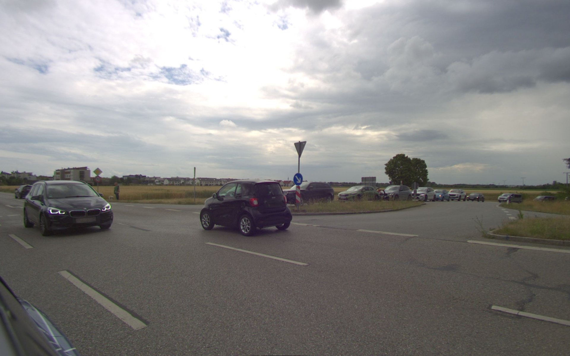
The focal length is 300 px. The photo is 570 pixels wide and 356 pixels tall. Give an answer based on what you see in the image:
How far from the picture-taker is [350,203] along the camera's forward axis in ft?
54.6

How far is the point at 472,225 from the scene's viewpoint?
9744 millimetres

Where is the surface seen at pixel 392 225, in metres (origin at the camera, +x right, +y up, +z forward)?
(3.64, -1.55, 9.69)

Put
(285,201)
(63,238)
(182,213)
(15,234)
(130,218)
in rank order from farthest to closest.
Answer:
(182,213)
(130,218)
(15,234)
(63,238)
(285,201)

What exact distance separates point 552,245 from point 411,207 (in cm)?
1397

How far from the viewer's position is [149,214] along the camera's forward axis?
48.3 feet

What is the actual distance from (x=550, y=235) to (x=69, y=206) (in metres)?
12.4

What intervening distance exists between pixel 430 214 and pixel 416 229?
6.14 meters

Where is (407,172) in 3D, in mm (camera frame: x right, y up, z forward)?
(24639, 775, 57422)

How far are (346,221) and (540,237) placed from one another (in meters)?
5.63

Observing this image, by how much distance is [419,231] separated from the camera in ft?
27.7

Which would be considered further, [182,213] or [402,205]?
[402,205]

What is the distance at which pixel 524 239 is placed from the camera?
6.83m

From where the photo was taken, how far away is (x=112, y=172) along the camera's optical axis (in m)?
30.2

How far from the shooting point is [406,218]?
484 inches

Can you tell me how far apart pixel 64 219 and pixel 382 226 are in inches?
376

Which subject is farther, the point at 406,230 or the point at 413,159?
the point at 413,159

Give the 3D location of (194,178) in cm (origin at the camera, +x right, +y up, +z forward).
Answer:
(-674, -10, 2314)

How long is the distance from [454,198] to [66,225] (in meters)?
44.5

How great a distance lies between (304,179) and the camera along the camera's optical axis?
13674 mm

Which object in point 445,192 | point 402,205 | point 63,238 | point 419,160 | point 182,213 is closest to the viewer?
point 63,238

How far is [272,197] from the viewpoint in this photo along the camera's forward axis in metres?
7.41

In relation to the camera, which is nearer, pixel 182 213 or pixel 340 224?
pixel 340 224
